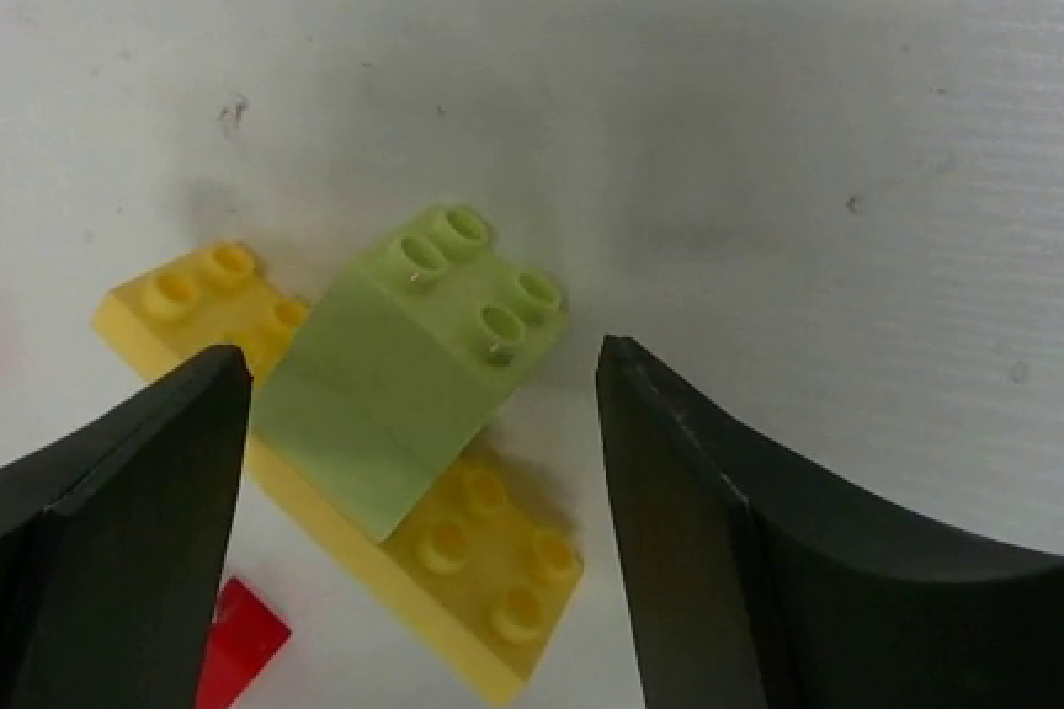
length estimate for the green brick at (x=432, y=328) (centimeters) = 5
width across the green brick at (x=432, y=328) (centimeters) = 3
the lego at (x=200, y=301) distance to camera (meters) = 0.17
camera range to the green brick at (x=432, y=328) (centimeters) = 14
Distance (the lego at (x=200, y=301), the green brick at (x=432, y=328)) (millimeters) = 50
